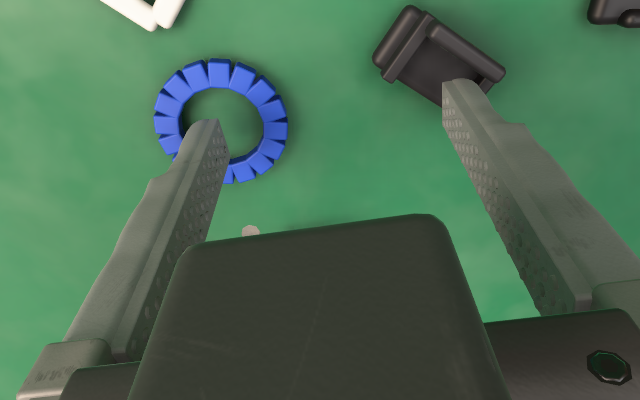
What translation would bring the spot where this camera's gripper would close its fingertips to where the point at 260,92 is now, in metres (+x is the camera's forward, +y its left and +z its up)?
(0.003, 0.026, 0.011)

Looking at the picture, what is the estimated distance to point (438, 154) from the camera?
19.5 cm

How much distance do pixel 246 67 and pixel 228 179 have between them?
0.157 feet

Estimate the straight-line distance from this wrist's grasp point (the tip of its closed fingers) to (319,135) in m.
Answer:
0.021

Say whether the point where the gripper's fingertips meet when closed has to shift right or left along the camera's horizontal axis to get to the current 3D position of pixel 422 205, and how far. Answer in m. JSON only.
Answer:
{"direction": "right", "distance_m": 0.044}

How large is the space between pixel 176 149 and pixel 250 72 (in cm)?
4.4

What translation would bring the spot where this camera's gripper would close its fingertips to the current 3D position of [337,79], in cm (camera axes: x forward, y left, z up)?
(0.8, -0.3, 1.7)

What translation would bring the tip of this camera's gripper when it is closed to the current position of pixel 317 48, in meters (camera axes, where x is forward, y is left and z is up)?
(0.001, 0.005, 0.027)

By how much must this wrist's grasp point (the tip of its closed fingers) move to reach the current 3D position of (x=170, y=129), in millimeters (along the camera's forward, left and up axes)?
(10, 62, -2)

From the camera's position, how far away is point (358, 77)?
17.4 cm

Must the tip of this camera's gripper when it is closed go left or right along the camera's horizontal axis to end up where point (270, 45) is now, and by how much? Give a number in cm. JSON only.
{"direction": "left", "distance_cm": 2.2}

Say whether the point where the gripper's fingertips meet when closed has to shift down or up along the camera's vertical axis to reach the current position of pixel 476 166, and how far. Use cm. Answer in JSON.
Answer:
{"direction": "down", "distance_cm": 2.0}

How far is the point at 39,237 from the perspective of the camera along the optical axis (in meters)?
0.209

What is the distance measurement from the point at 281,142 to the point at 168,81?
0.048 m

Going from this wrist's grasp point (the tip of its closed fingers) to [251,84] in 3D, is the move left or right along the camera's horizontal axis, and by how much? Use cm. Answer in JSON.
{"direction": "left", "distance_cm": 3.0}

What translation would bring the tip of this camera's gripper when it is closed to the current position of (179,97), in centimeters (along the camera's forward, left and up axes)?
(0.3, 5.7, 0.9)

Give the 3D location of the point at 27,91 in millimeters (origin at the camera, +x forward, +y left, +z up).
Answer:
(171, 111, 41)

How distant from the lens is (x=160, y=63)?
0.167 metres

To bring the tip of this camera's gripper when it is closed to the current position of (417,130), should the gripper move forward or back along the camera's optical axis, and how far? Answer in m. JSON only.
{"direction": "forward", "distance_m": 0.022}

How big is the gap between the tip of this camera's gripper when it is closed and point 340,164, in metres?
0.033
